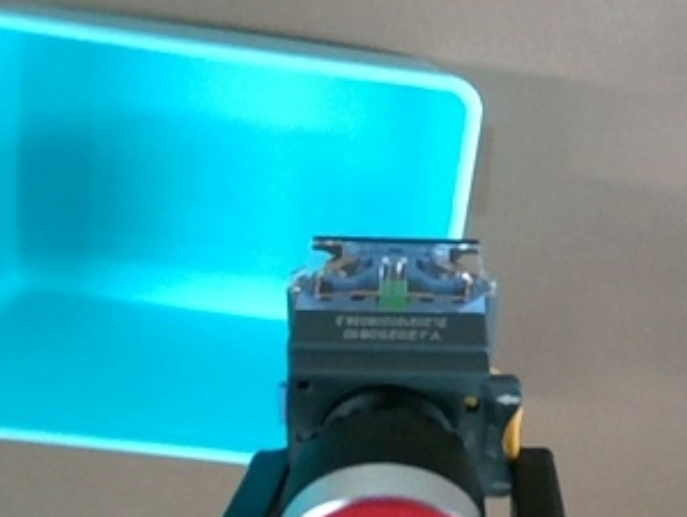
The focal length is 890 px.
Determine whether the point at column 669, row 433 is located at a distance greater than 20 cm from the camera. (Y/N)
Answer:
Y
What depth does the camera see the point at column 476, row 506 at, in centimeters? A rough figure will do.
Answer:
13 cm
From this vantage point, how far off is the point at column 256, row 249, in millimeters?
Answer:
299 mm
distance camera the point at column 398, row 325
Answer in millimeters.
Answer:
156 mm
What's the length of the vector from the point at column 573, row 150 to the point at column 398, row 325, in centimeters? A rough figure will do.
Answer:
15 cm
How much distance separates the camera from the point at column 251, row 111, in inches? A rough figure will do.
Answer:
11 in
